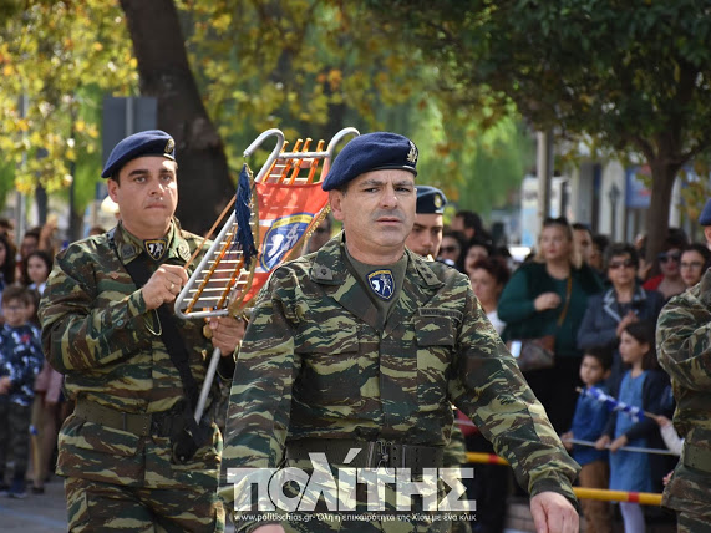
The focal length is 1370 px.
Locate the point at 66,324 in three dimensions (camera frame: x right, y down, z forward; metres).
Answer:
(-1.16, 0.23, 5.50)

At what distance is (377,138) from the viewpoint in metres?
4.27

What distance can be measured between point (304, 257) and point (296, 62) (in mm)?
11715

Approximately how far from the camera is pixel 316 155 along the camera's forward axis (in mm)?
5422

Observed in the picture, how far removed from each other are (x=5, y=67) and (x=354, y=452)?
16.0 m

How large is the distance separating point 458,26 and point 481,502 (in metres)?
4.41

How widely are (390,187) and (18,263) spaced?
33.8 ft

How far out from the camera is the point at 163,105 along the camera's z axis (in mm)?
11473

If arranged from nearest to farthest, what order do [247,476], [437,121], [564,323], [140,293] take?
[247,476], [140,293], [564,323], [437,121]

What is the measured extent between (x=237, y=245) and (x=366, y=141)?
1066mm

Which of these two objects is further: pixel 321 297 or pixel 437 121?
pixel 437 121

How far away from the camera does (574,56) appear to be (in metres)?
11.0

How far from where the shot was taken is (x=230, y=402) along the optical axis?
4.00m

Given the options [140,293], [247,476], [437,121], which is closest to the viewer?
[247,476]

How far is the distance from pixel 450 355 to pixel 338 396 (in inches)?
15.3

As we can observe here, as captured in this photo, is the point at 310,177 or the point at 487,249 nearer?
the point at 310,177

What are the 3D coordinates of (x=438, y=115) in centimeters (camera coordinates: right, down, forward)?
(179, -324, 2946)

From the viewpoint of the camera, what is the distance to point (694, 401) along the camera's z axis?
5656mm

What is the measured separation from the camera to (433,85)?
2130cm

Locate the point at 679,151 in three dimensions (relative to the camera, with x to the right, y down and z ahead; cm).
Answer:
(281, -100, 1194)

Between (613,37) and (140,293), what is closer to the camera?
(140,293)

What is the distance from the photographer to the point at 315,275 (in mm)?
4199

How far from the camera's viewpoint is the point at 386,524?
4.13 metres
